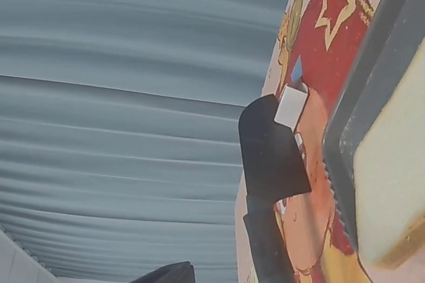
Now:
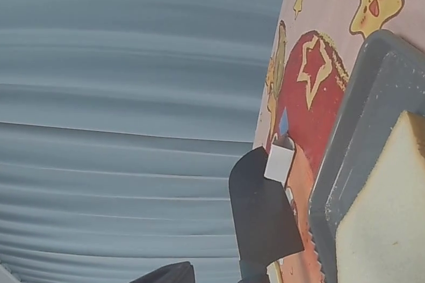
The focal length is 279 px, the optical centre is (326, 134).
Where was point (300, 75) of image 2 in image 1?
[319, 21]
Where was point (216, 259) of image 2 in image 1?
[214, 225]
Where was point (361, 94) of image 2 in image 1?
[389, 18]
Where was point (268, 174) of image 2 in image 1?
[278, 118]
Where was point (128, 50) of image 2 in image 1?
[137, 7]
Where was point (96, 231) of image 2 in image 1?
[93, 190]
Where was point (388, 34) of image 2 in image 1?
out of view
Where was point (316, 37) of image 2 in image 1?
out of view
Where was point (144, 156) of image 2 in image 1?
[146, 115]
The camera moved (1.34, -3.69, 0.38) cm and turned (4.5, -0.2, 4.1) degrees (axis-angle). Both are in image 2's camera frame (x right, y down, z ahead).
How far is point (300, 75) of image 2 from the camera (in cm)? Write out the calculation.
Match in image 1: (319, 21)
Lens distortion: too large to triangulate
Depth ≈ 30.6 cm
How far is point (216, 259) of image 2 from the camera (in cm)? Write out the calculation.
Match in image 1: (214, 225)
Lens distortion: too large to triangulate
Depth ≈ 191.0 cm
